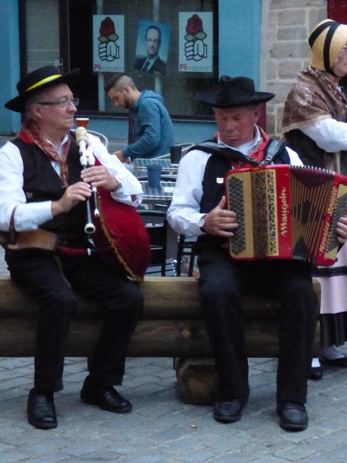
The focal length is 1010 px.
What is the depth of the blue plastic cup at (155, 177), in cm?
590.6
